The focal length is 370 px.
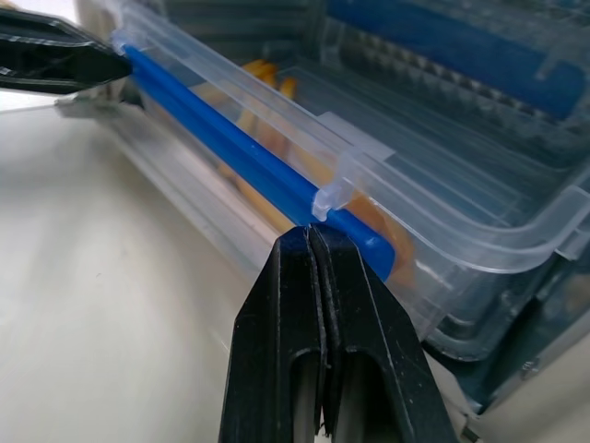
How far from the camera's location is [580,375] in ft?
0.276

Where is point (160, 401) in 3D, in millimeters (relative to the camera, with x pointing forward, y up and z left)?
(141, -71, 50)

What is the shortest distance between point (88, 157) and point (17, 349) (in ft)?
0.483

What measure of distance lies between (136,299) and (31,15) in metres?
0.131

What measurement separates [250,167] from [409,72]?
22.9cm

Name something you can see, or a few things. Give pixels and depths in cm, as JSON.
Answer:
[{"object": "blue clip", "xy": [221, 148], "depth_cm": 13.5}]

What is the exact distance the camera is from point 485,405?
0.106 metres

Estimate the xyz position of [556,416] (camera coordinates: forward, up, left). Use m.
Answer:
(0.091, -0.050, -0.067)

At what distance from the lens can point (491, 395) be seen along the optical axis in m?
0.107

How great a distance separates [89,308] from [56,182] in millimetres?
106

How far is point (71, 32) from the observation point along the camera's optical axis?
0.504 ft

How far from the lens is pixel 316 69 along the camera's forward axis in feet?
1.071

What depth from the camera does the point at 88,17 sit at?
18.9 centimetres

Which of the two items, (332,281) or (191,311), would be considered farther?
(191,311)

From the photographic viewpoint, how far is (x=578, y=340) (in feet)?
0.271

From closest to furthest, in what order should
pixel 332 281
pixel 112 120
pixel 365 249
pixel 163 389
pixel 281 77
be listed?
pixel 332 281, pixel 365 249, pixel 163 389, pixel 112 120, pixel 281 77

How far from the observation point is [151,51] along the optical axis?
16.1 cm

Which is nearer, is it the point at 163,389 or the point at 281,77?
the point at 163,389
